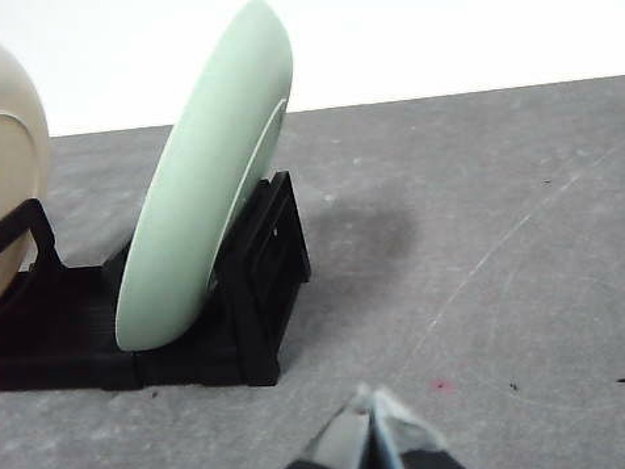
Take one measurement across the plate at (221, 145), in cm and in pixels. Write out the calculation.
Physical size: about 17.5 cm
Opposite edges: (125, 350), (279, 22)
Size in the image = sqrt((279 - 125)^2 + (350 - 22)^2) = 362 px
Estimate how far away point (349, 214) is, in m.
0.49
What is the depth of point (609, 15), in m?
0.68
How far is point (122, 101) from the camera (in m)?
0.78
